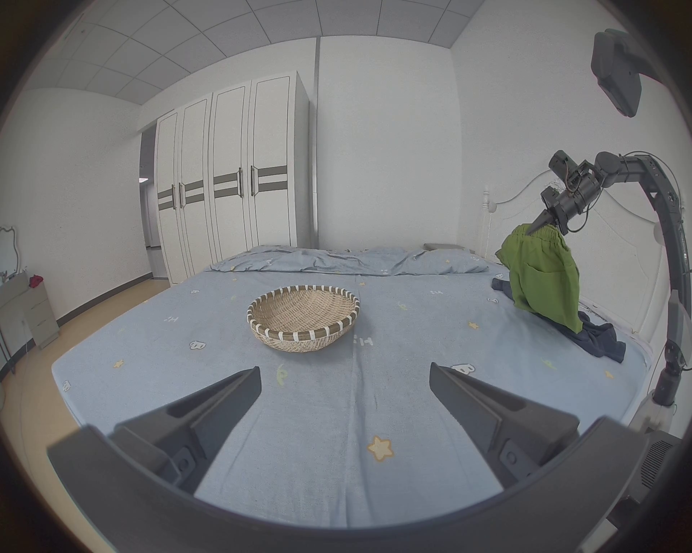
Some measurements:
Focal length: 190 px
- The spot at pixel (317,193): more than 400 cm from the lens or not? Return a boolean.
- False
